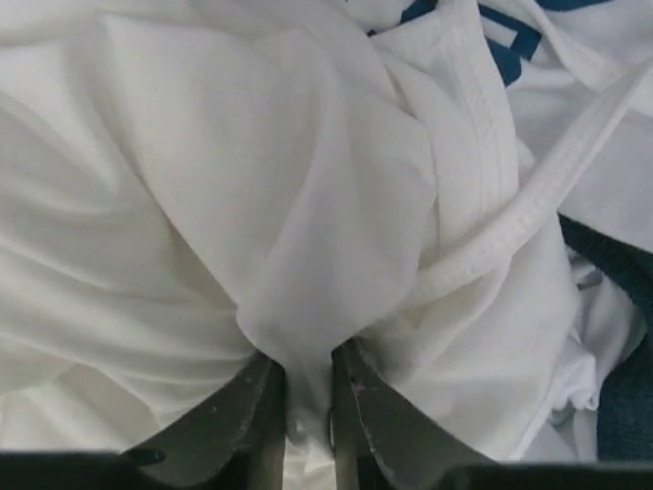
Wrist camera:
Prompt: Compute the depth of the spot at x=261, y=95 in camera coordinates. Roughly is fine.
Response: about 11 centimetres

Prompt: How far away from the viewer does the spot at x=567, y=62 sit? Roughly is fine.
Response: about 13 centimetres

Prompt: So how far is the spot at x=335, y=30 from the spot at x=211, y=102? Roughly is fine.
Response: about 3 centimetres

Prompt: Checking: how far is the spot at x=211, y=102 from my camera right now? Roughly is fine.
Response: about 11 centimetres

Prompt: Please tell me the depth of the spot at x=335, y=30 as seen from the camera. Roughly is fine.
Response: about 12 centimetres

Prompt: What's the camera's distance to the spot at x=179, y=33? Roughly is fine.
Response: about 11 centimetres

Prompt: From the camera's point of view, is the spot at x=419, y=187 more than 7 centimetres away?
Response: yes

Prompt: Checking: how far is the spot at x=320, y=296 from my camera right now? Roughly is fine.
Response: about 12 centimetres

